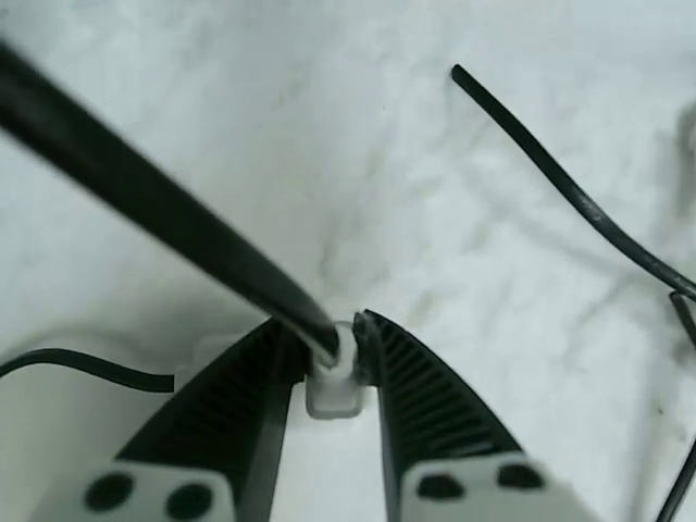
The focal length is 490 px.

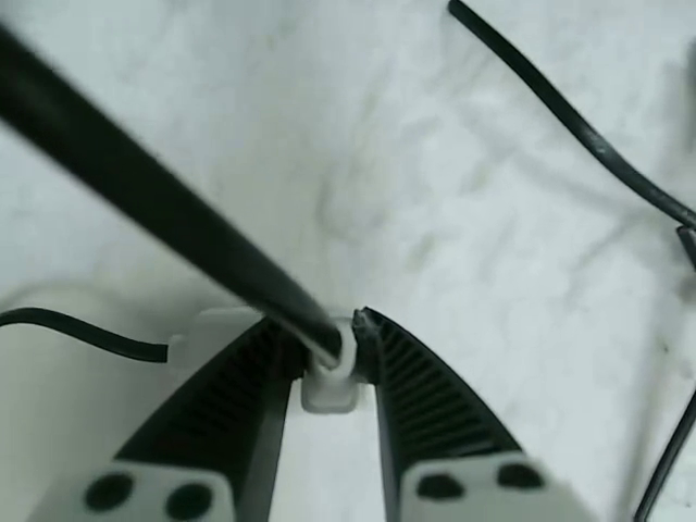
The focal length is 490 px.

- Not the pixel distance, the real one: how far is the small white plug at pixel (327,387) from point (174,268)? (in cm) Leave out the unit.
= 5.2
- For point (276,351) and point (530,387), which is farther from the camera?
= point (530,387)
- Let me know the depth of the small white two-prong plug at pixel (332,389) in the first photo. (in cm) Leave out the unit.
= 12.1
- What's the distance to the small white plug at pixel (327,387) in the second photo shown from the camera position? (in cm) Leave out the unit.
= 11.8
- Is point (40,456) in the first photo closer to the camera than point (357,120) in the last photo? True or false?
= false
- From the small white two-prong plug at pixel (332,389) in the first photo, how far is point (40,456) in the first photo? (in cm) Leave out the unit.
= 10.0
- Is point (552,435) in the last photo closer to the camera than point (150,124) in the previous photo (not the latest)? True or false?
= true
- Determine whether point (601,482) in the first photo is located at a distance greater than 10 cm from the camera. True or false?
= true
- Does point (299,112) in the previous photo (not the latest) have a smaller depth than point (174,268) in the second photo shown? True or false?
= false
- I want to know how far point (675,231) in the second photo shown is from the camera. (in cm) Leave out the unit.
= 13.1
